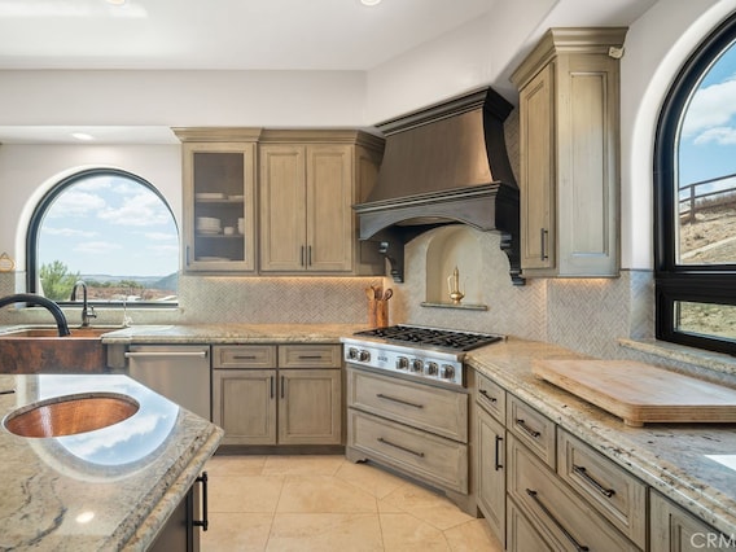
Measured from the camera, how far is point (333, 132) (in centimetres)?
320

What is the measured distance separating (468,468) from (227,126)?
3071 millimetres

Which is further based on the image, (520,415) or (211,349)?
(211,349)

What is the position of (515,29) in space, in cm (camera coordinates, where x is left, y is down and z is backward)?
(-81, -136, -216)

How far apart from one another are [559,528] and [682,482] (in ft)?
2.17

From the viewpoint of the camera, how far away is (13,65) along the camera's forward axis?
9.75ft

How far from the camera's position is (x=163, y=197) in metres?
3.60

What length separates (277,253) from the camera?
321cm

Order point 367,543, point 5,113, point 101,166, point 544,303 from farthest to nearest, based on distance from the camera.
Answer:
point 101,166, point 5,113, point 544,303, point 367,543

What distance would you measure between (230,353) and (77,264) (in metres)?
2.12

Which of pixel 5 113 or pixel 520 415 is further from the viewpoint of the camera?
pixel 5 113

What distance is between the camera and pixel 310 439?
116 inches

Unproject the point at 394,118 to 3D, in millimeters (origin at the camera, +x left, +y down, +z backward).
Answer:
(-198, -1205, -2962)

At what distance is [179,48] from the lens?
2814 mm

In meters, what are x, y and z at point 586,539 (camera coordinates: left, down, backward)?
(-0.71, 0.86, -1.29)

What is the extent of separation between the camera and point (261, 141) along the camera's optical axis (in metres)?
3.21

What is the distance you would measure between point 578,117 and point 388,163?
1370 mm

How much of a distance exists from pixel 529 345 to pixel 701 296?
36.3 inches

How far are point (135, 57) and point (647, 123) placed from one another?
3441 millimetres

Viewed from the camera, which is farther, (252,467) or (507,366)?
(252,467)

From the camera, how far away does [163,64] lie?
3020mm

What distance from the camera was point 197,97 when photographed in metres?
3.13

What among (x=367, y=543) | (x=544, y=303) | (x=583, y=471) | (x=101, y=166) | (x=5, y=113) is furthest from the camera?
(x=101, y=166)
